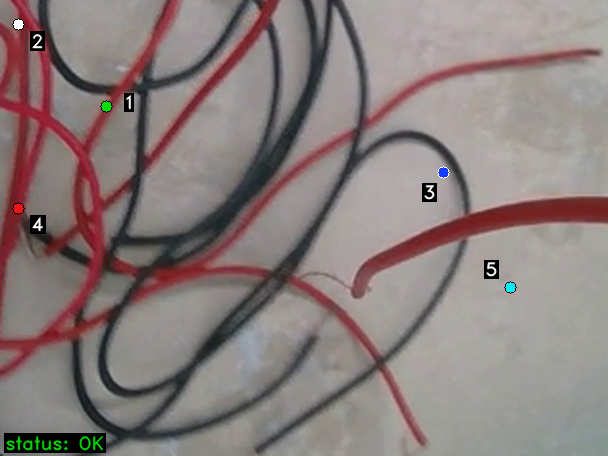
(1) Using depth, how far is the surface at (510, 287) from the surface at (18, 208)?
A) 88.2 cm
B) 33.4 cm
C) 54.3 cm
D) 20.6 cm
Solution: D
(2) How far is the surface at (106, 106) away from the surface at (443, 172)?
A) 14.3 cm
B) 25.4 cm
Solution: A
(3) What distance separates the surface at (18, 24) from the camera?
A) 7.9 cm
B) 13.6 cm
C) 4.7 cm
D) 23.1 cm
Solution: D
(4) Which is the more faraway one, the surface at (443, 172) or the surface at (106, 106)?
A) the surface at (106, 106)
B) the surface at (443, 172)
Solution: B
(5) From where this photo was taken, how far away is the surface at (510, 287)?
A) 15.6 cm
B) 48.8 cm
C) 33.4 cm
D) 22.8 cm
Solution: C
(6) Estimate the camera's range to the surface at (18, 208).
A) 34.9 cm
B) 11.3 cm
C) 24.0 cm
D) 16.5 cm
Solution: C
